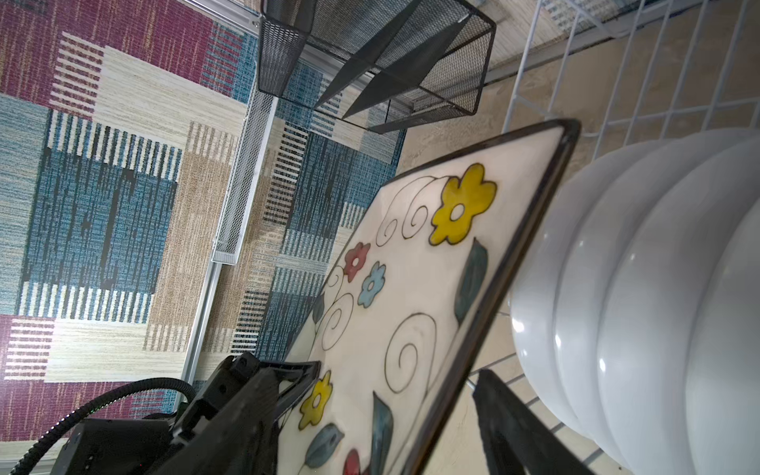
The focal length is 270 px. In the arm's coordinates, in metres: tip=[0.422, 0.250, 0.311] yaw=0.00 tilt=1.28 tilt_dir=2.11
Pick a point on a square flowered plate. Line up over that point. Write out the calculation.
Square flowered plate: pixel (418, 281)
Where the gripper would land: (434, 388)
Gap right in the image ≈ -0.023 m
Gap up in the image ≈ 0.052 m
Image right, in the arm's axes = (cos(yaw), sin(yaw)) = (cos(0.00), sin(0.00)) = (1.000, 0.000)
Image up, in the arm's axes = (-sin(yaw), cos(yaw)) = (0.000, 1.000)
Move = gap right × image right + gap up × image up = -0.023 × (1.000, 0.000) + 0.052 × (0.000, 1.000) = (-0.023, 0.052) m
New position = tip + move = (0.422, 0.250) + (-0.023, 0.052) = (0.399, 0.302) m
Distance to move = √((-0.023)² + 0.052²) = 0.057 m
Lined up before moving (within 0.02 m)? 0.057 ≥ 0.02, so no
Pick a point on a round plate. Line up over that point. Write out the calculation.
Round plate: pixel (661, 281)
Where the gripper would land: (434, 388)
Gap right in the image ≈ 0.057 m
Gap up in the image ≈ 0.041 m
Image right, in the arm's axes = (cos(yaw), sin(yaw)) = (cos(0.00), sin(0.00)) = (1.000, 0.000)
Image up, in the arm's axes = (-sin(yaw), cos(yaw)) = (0.000, 1.000)
Move = gap right × image right + gap up × image up = 0.057 × (1.000, 0.000) + 0.041 × (0.000, 1.000) = (0.057, 0.041) m
New position = tip + move = (0.422, 0.250) + (0.057, 0.041) = (0.479, 0.291) m
Distance to move = √(0.057² + 0.041²) = 0.070 m
Lined up before moving (within 0.02 m)? 0.070 ≥ 0.02, so no
